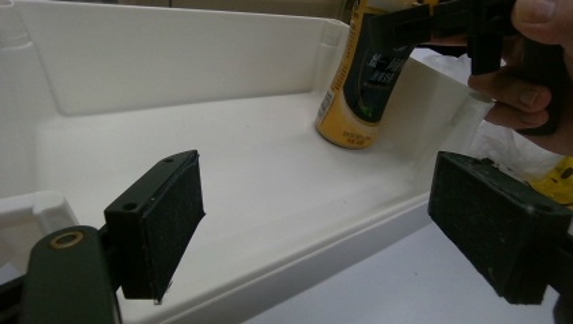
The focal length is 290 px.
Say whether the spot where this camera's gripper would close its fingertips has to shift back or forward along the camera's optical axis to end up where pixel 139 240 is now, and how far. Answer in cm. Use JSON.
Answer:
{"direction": "back", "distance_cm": 4.6}

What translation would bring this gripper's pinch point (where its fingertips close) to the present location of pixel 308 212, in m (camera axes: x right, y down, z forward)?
(0.006, 0.028, 0.093)

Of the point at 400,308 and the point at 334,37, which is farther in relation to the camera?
the point at 334,37

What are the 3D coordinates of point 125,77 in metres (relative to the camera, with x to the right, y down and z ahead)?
(-0.133, -0.070, 0.240)

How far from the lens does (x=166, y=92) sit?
26.4cm

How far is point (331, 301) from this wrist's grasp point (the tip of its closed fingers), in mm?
86

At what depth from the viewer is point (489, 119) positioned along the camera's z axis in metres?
0.229

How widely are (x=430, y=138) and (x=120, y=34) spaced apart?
10.38 inches

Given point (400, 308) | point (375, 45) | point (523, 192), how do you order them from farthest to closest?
point (375, 45) → point (400, 308) → point (523, 192)

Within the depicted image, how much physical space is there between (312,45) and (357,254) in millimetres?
234

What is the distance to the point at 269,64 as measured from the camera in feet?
1.000

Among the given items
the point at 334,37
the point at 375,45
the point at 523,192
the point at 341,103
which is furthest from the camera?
the point at 334,37

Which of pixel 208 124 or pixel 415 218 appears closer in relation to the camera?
pixel 415 218

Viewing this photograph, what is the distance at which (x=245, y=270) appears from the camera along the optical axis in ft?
0.541

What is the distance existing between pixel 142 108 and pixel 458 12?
25.1cm

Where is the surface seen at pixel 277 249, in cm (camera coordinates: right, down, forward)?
(-0.6, 5.3, 17.9)

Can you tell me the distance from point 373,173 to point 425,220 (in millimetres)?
58

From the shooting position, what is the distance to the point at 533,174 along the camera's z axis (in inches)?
10.11

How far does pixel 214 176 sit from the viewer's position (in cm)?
21.5

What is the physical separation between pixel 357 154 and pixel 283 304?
154mm

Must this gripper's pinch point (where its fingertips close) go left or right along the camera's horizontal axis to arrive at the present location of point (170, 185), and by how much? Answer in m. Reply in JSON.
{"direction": "left", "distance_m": 0.041}

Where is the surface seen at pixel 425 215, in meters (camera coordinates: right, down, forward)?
(0.096, 0.037, 0.203)

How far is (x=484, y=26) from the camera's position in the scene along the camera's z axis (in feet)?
0.573

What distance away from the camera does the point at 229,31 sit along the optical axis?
0.868 ft

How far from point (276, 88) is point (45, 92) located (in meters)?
0.202

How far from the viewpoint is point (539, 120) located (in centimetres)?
20.7
